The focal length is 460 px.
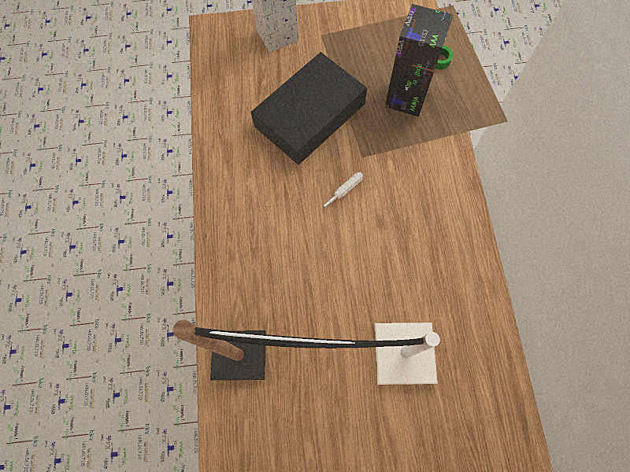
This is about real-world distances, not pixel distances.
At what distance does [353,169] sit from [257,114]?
21.6 cm

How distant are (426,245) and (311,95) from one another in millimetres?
367

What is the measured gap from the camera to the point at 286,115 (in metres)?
0.890

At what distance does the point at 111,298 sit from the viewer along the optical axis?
5.481 feet

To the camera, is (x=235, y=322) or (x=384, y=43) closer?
(x=235, y=322)

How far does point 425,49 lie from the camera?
77.3 centimetres

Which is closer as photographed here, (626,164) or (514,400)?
(514,400)

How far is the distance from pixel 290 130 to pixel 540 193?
0.856 meters

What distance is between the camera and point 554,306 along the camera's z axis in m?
1.346

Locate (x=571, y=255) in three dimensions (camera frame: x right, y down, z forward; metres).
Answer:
(0.684, 0.052, 1.229)

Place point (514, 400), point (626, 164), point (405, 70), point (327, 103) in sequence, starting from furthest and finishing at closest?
point (626, 164)
point (327, 103)
point (405, 70)
point (514, 400)

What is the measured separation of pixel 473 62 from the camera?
3.244 ft

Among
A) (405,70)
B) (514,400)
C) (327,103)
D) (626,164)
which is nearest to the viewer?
(514,400)

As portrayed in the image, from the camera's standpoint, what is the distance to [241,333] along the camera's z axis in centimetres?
53.2

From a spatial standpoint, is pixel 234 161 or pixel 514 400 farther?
pixel 234 161

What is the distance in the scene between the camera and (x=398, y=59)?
81.7cm

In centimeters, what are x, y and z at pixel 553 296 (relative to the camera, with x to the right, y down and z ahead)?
(69.6, 17.6, 134.4)

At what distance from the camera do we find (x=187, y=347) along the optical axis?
5.279ft

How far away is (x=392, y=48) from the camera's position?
1.005m

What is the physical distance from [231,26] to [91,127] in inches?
45.05

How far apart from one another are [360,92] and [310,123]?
119 mm

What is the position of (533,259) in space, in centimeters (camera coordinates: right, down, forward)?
(68.3, 7.5, 143.9)

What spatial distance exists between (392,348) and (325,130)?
1.407ft
